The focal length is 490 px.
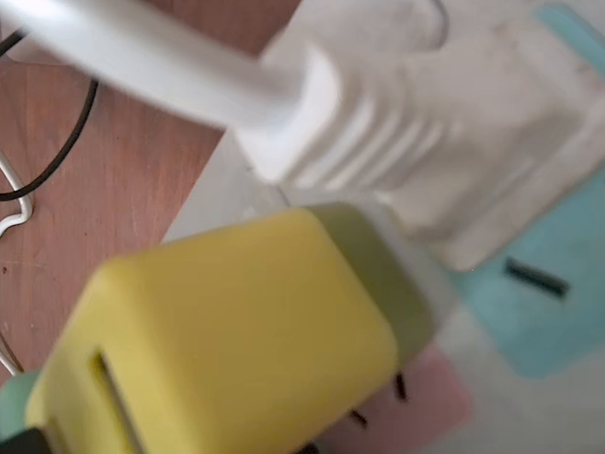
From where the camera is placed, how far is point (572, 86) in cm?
6.5

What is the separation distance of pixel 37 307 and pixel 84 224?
0.089m

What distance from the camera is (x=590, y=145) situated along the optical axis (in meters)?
0.065

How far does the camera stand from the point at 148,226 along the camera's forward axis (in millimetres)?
182

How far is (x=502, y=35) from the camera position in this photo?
0.069 meters

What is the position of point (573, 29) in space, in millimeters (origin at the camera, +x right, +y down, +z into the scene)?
(38, -26, 68)

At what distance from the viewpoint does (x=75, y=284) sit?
0.762ft

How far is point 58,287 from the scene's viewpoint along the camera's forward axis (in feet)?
0.809

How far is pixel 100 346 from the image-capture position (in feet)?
0.258

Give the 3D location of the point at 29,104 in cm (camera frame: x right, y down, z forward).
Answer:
(-13.1, -5.5, 22.8)

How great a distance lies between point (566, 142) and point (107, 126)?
0.546 feet

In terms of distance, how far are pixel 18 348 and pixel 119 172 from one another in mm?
183

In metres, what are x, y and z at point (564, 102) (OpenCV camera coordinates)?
(0.035, -0.016, 0.065)

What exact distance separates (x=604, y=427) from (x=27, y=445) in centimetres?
10.2

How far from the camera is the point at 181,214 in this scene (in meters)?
0.150

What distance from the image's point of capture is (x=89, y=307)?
79mm

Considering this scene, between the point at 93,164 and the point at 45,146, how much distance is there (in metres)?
0.045
